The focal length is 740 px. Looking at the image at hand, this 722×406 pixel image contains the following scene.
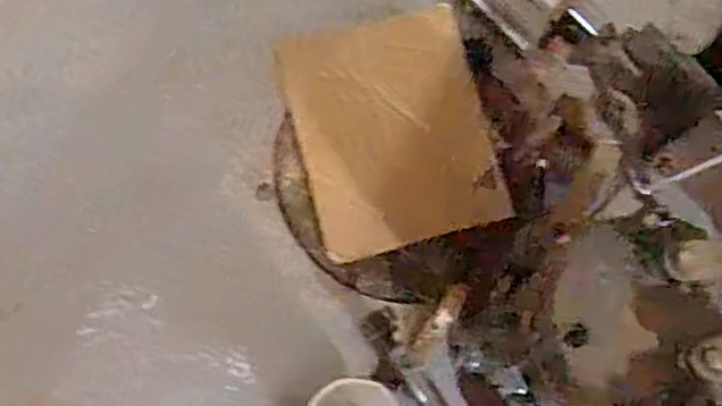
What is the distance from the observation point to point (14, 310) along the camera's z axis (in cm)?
48.9

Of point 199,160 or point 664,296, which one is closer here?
point 664,296

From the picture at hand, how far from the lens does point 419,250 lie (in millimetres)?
518

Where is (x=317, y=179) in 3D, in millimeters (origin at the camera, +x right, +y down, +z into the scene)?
(-31, -16, 520)

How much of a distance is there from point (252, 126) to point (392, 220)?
4.73 inches

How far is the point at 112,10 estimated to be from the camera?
0.537 meters

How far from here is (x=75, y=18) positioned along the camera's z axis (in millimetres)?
533

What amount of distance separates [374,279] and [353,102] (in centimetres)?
12.9

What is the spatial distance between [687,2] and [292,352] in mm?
407

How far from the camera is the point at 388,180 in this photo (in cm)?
52.5

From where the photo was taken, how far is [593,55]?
52.7 cm

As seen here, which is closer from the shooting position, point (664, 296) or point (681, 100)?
point (664, 296)

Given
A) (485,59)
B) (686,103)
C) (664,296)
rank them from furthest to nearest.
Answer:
(485,59) > (686,103) > (664,296)

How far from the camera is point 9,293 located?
49.0cm

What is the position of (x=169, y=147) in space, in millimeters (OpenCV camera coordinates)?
(-135, -39, 519)

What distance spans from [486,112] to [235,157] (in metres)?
0.183

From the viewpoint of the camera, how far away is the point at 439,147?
52.9cm

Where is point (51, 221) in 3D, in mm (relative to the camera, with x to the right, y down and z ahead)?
(-212, 13, 503)

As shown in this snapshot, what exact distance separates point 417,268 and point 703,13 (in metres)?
0.303

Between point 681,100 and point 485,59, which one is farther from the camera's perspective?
point 485,59

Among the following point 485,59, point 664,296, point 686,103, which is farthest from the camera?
point 485,59

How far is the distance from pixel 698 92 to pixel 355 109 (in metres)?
0.232

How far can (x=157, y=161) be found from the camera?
51.6cm
